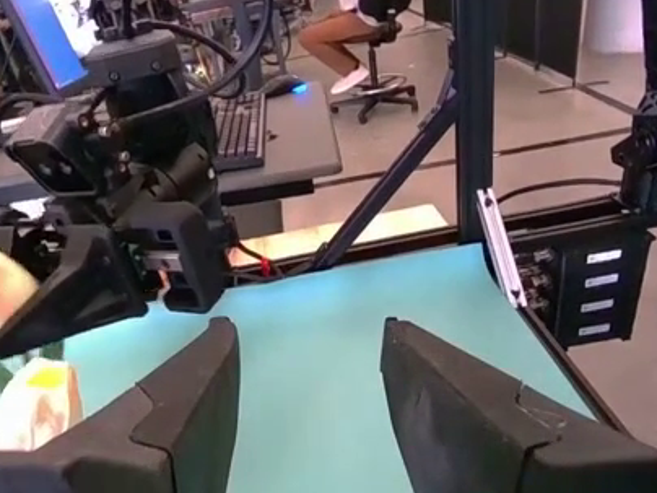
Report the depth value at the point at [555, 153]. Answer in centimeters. about 310.7 centimeters
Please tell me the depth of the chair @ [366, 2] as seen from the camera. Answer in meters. about 3.793 meters
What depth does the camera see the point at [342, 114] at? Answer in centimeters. about 405.1 centimeters
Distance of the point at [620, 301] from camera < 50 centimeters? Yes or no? no
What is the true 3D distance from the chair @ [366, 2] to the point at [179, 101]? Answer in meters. about 3.852 meters
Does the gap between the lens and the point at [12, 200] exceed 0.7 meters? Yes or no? yes
